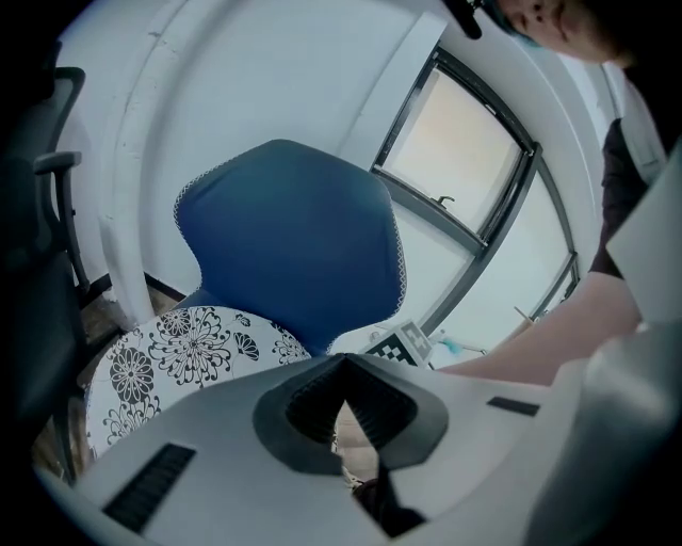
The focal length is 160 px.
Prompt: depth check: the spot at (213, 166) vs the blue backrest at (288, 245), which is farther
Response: the spot at (213, 166)

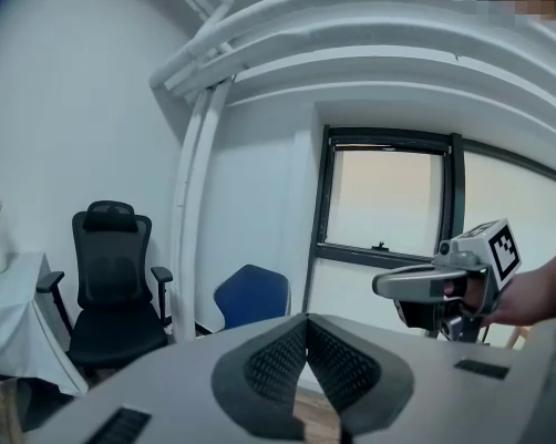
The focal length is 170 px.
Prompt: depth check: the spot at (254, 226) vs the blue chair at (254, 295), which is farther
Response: the spot at (254, 226)

